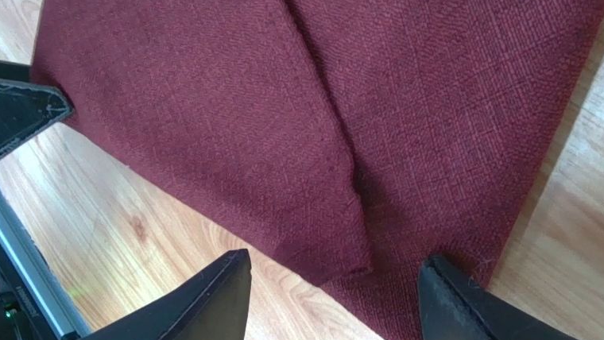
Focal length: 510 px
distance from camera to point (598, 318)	13 cm.
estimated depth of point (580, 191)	13 cm.
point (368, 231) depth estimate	16 cm.
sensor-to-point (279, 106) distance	18 cm.
